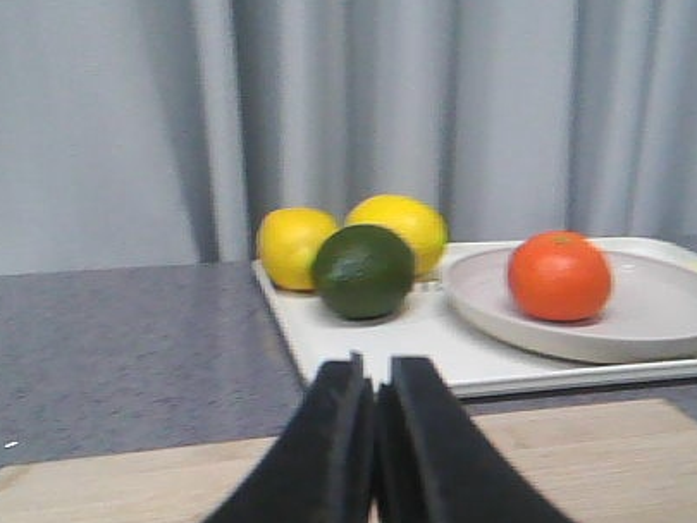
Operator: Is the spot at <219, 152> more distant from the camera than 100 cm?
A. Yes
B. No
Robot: B
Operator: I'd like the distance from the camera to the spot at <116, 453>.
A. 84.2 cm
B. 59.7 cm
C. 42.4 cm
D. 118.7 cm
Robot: C
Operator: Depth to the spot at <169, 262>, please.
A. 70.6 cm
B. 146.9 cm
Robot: A
